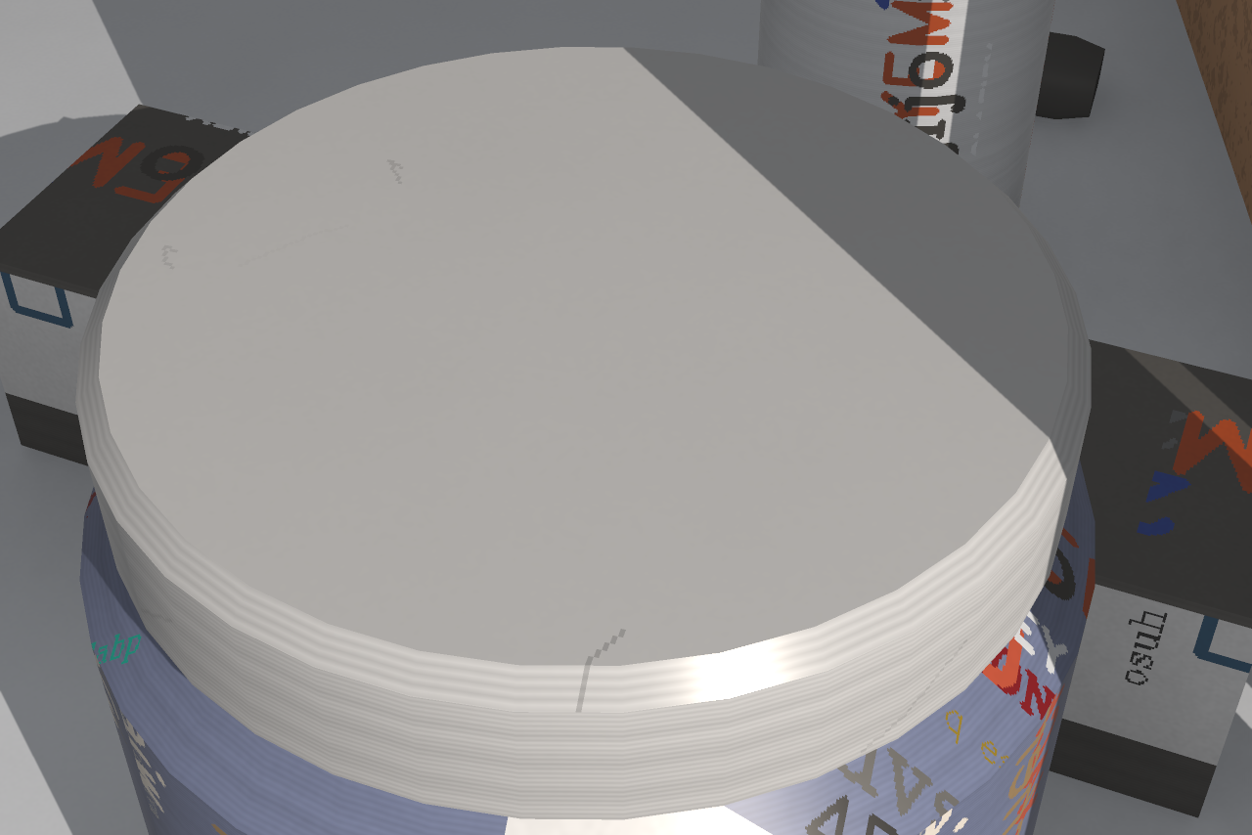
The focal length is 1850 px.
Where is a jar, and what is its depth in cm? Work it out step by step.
Pixel: (587, 467)
Endpoints: (83, 440), (1083, 440)
Size in the image = 1083 − 83 = 1000 px
Real size ≈ 7.0 cm
Depth = focal length × real size ÷ size in the image = 1850 × 7.0 ÷ 1000 = 12.9 cm
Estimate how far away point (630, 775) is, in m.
0.116
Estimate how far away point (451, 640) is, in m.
0.113
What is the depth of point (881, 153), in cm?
15.2
